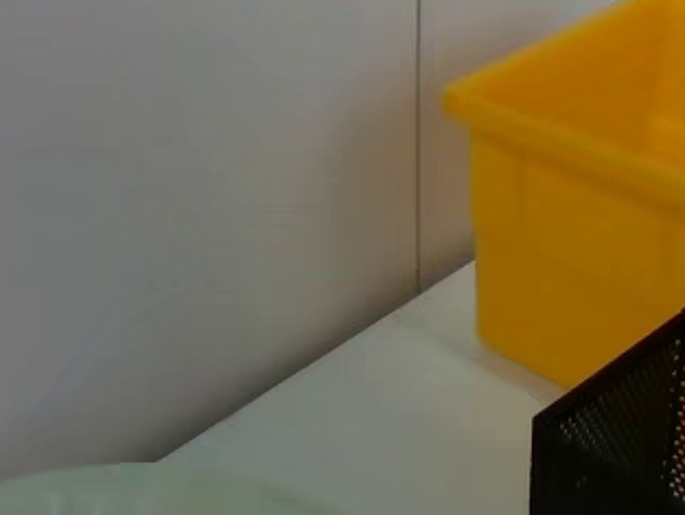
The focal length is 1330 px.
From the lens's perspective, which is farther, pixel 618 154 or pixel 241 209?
pixel 241 209

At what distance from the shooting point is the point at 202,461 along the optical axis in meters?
0.50

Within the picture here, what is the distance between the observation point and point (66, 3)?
16.01 inches

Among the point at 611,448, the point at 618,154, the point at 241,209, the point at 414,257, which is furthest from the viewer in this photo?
the point at 414,257

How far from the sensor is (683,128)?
578 millimetres

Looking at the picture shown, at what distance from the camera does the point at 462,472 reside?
49.3 centimetres

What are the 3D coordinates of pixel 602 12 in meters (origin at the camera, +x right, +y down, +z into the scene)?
(0.103, -0.098, 0.543)

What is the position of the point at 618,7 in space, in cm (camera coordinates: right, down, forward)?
(11.0, -10.0, 54.5)

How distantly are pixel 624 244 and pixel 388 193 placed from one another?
127 mm

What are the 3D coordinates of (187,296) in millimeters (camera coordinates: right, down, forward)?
(-58, 15, 496)

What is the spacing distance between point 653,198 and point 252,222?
14.9 cm

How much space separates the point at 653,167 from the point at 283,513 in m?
0.16

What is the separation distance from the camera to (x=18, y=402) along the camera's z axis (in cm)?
45.3

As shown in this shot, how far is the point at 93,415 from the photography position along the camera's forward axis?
48.2 cm

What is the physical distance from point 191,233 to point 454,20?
150mm

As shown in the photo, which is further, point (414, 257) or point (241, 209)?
point (414, 257)

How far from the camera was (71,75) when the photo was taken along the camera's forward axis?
41.7 centimetres

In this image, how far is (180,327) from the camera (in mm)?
500

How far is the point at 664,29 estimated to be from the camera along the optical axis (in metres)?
0.56

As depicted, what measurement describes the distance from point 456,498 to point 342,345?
109mm

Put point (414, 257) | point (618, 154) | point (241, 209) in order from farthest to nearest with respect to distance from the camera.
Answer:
point (414, 257) → point (241, 209) → point (618, 154)

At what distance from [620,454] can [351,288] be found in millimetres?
199
